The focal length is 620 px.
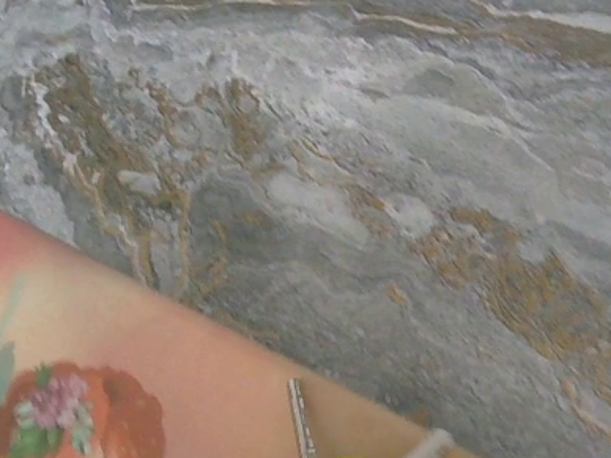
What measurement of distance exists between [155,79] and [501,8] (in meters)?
0.126

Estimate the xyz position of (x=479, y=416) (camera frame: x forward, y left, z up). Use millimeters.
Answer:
(178, -51, -55)

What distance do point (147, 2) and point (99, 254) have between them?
3.94 inches

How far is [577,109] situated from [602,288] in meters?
0.060

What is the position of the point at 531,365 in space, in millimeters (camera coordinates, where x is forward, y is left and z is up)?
(180, -68, -41)

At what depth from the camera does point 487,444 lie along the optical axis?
17.5cm

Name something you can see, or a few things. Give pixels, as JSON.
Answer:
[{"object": "key", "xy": [304, 430]}]

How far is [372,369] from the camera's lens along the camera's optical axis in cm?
18.6

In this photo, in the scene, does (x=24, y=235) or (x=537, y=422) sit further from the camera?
(x=537, y=422)

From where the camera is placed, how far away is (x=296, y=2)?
0.231 metres

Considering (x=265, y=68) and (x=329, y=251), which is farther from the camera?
(x=265, y=68)

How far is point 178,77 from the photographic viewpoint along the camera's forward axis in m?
0.228

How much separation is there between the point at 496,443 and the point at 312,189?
9.8 cm

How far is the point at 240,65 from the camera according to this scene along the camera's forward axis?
22.6cm

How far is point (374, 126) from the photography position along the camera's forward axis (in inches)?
8.30

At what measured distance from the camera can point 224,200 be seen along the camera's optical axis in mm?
210

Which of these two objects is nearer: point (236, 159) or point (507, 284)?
point (507, 284)

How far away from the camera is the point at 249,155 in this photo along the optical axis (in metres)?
0.214
